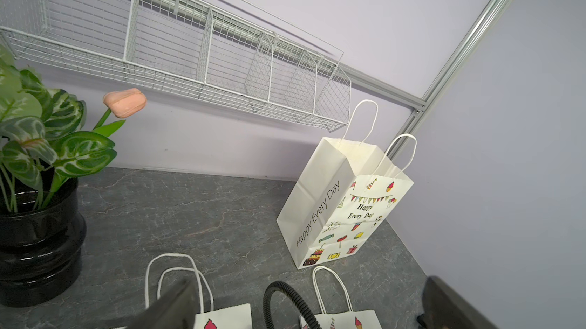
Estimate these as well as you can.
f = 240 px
Prompt: Bucketing x into two bins where bin 0 is the right half, which does the plant at column 27, row 118 fall in, column 1 or column 0?
Response: Column 1.

Prompt: If a tool sits on the left side of the plant at column 27, row 118 in the camera's view and pushes it sideways, will the plant at column 27, row 118 move away from the gripper?
Response: No.

